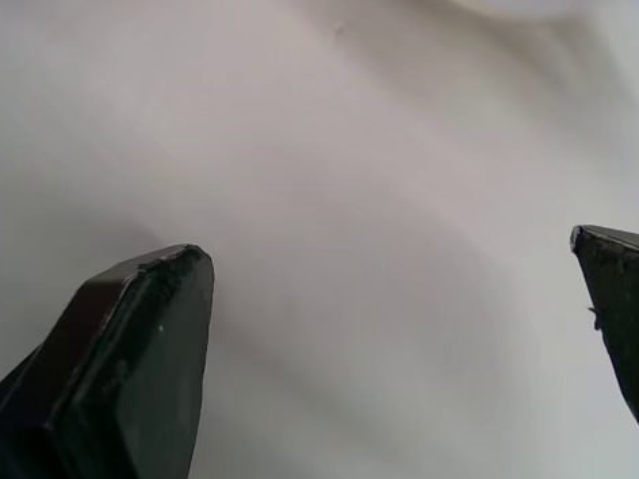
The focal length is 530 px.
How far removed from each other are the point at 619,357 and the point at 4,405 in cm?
8.6

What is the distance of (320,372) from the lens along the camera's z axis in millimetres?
127

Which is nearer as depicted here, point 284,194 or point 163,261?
point 163,261

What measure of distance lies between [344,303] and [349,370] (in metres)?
0.02

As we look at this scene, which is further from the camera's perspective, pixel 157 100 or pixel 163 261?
pixel 157 100

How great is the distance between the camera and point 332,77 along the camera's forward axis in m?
0.13

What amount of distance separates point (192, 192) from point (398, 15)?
0.07m

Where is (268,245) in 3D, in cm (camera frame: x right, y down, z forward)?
(-1.2, 0.1, 12.8)

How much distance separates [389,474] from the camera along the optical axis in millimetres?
128

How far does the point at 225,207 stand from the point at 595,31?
0.11 m

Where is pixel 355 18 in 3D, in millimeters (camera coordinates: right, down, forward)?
(9, -56, 132)

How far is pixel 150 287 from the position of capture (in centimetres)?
7.4

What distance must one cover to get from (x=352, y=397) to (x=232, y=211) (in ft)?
0.17

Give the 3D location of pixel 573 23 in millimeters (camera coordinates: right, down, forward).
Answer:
(71, -61, 143)

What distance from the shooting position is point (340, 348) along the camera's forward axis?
12.9cm

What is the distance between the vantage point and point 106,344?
0.06 m

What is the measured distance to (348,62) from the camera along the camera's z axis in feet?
0.43

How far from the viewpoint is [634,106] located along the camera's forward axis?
0.15m

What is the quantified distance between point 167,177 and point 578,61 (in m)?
0.12

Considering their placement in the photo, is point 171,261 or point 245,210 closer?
point 171,261

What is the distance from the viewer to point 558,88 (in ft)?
0.47
